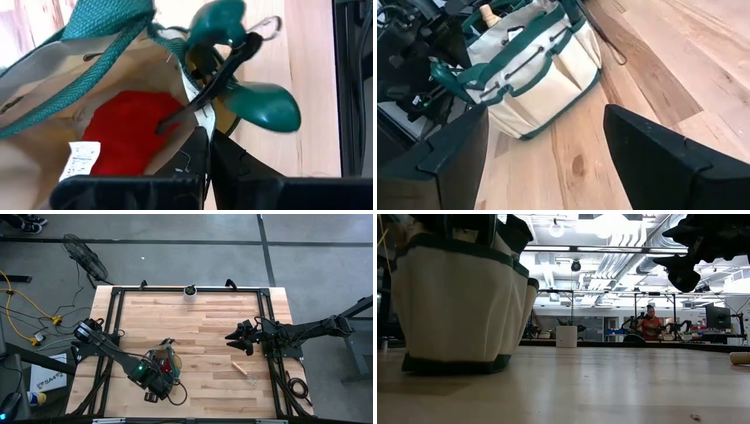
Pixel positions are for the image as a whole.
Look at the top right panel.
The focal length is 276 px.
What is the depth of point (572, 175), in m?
0.330
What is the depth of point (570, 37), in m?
0.374
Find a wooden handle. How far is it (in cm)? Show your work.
Pixel: (489, 15)
Edge pixels: (480, 6), (495, 24)
Size in the image = sqrt((495 - 480)^2 + (24 - 6)^2) = 23 px
True size: about 4.1 cm
Distance from the camera = focal length * true size / size in the image = 276 * 4.1 / 23 = 49.2 cm
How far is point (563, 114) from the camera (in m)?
0.419
